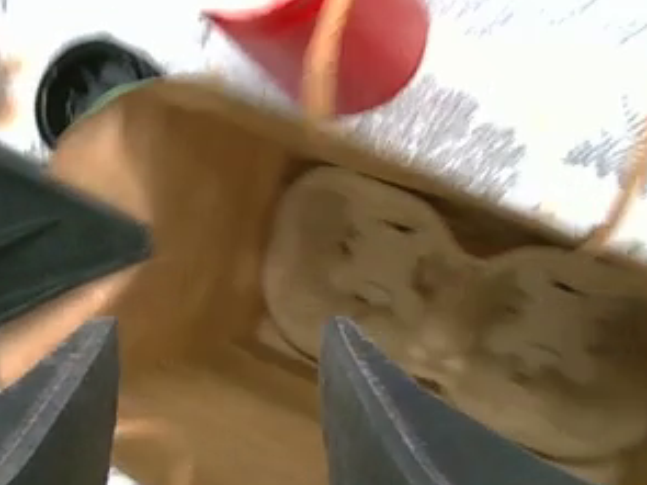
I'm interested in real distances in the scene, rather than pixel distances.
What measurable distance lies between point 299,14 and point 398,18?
9.5cm

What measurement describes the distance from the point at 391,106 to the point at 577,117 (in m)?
0.112

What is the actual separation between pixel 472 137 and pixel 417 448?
45.7 cm

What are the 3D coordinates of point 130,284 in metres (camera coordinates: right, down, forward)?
(-0.073, 0.016, 0.319)

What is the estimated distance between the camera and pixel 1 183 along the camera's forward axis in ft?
0.813

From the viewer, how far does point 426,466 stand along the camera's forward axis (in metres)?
0.086

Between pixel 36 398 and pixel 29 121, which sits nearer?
pixel 36 398

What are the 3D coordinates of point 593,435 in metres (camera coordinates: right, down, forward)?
(0.134, 0.097, 0.452)

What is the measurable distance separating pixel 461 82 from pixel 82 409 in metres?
0.465

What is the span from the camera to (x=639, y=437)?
17.54 inches

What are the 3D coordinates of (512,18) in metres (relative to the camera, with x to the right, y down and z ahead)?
(0.114, -0.137, 0.540)

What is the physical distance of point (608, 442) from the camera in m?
0.449

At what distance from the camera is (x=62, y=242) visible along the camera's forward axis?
0.870 ft

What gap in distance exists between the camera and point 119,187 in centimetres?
29.2

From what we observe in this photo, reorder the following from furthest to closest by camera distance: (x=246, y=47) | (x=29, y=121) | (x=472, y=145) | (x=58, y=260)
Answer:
1. (x=29, y=121)
2. (x=472, y=145)
3. (x=246, y=47)
4. (x=58, y=260)

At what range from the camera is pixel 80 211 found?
0.874ft

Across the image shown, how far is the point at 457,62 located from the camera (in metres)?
0.546

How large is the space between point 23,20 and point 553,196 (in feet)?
1.450

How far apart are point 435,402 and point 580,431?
37.5 centimetres

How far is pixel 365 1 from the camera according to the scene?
0.462m

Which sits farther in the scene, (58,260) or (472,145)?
(472,145)

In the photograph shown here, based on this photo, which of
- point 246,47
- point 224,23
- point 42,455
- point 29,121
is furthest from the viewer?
point 29,121

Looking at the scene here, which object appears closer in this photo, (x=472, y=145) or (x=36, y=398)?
(x=36, y=398)
